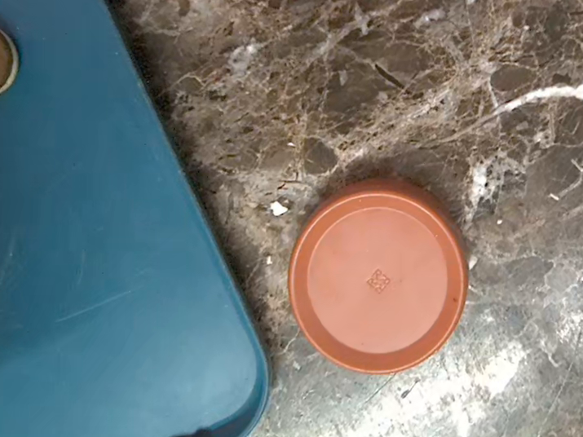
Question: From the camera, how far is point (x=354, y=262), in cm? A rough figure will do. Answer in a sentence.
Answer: Point (x=354, y=262) sits 25 cm from the camera.

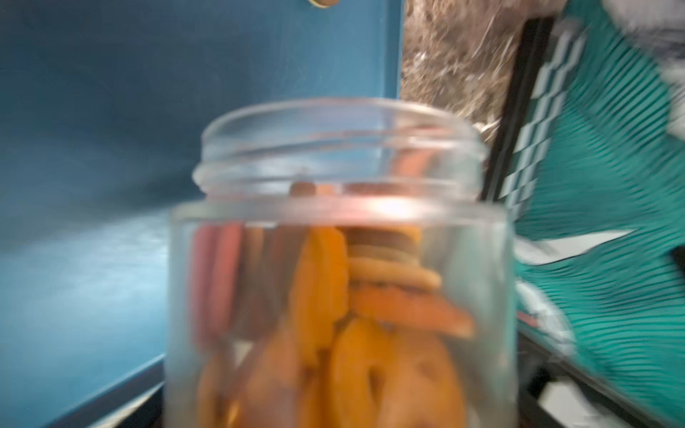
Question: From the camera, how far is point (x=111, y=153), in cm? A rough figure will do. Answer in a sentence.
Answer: Point (x=111, y=153) sits 11 cm from the camera.

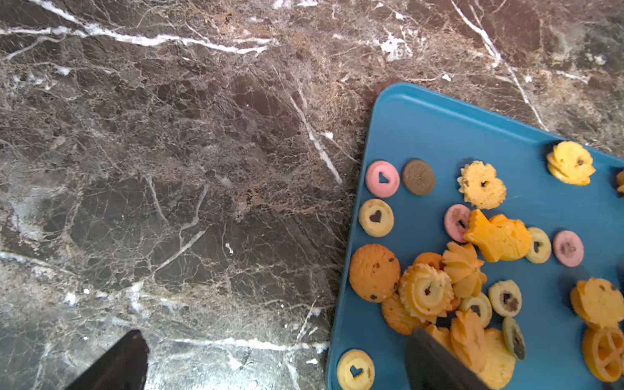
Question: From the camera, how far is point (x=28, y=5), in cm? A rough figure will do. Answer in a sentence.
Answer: Point (x=28, y=5) sits 19 cm from the camera.

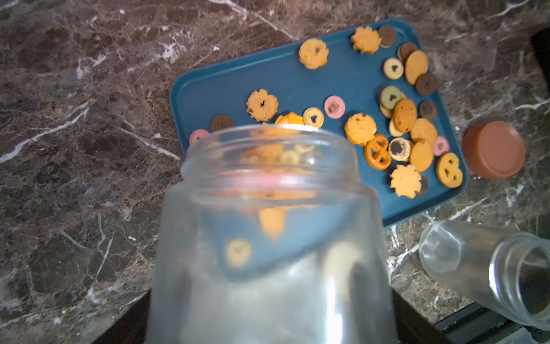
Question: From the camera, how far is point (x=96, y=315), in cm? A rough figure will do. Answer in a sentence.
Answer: Point (x=96, y=315) sits 23 cm from the camera.

